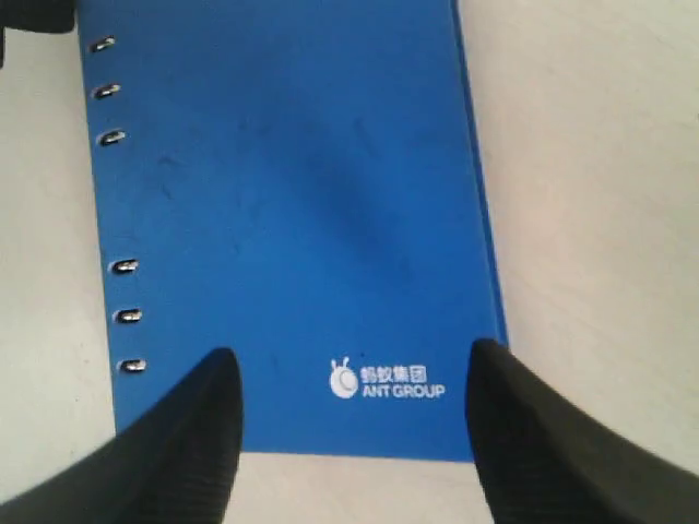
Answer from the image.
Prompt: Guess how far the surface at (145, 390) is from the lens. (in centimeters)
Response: around 20.0 centimetres

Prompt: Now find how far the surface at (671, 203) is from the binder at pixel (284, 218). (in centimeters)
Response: around 10.7 centimetres

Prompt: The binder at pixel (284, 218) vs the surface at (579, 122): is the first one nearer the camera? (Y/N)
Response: N

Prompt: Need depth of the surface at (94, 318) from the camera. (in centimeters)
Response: around 25.5 centimetres

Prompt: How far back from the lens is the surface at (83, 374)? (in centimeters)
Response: around 25.9 centimetres

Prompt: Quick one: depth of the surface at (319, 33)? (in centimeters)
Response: around 16.9 centimetres

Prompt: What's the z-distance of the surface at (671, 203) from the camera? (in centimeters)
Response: around 13.1 centimetres

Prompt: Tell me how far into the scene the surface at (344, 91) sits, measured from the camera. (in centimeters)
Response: around 16.4 centimetres

